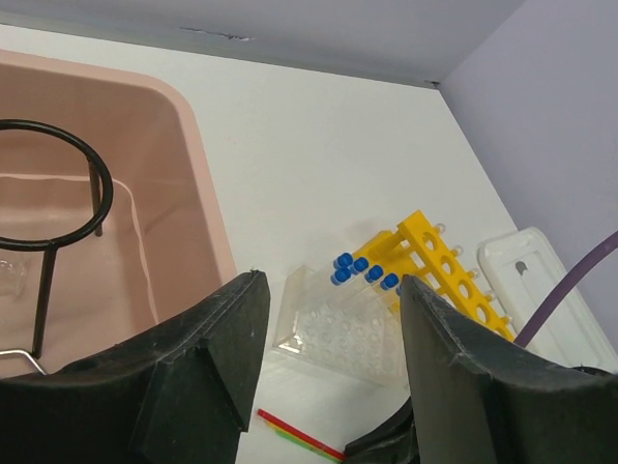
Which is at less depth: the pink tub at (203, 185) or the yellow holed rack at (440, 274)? pink tub
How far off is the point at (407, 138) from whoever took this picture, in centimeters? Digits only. 71.9
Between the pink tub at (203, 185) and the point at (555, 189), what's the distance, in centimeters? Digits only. 69.2
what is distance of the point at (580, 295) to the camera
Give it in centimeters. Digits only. 74.7
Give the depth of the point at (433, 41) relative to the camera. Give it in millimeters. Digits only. 776
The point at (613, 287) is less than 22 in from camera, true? no
